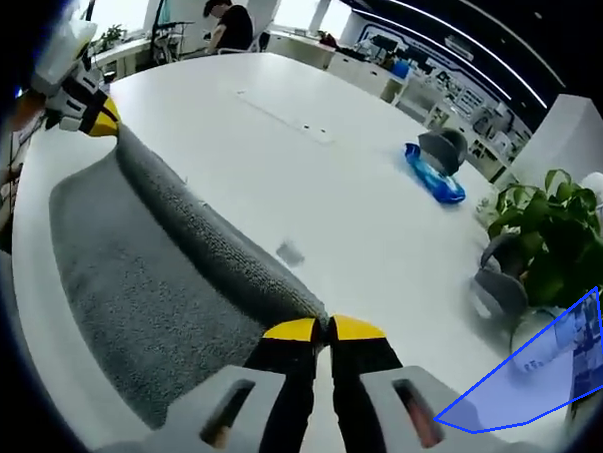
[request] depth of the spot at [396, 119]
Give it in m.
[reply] ~0.605m
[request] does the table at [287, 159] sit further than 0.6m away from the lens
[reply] no
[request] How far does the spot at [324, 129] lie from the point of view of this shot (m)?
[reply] ~0.381m
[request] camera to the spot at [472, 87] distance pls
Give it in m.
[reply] ~3.191m
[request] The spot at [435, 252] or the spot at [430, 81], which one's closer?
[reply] the spot at [435, 252]
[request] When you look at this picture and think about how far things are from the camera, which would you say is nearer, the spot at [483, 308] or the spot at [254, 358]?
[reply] the spot at [254, 358]
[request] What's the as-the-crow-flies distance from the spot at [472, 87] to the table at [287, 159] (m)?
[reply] ~6.313m
